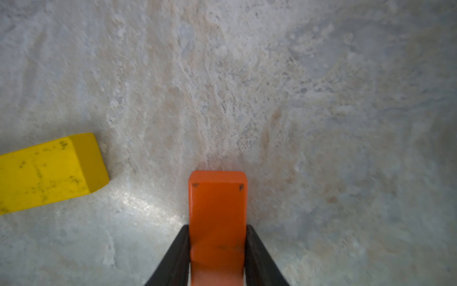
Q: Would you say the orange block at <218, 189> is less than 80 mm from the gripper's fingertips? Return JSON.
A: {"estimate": true}
